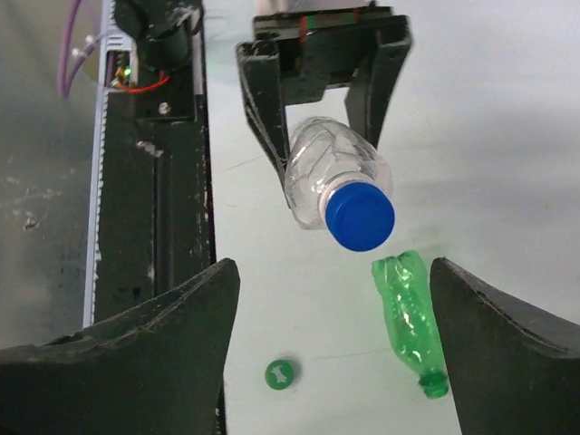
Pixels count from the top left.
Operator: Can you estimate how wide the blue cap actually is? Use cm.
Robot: 2.8 centimeters.
